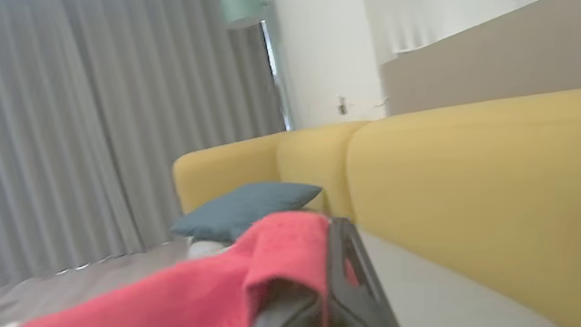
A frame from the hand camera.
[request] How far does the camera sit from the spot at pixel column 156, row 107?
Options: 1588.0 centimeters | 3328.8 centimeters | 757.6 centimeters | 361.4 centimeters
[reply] 361.4 centimeters
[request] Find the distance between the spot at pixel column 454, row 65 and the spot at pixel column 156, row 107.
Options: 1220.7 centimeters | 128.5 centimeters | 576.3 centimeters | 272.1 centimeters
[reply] 272.1 centimeters
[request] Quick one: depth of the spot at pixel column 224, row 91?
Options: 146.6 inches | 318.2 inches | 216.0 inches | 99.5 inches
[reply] 146.6 inches
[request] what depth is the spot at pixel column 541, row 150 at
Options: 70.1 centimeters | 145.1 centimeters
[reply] 70.1 centimeters
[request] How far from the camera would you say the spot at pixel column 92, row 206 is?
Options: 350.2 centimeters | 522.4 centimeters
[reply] 350.2 centimeters
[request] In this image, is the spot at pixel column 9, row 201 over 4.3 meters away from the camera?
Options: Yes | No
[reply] No
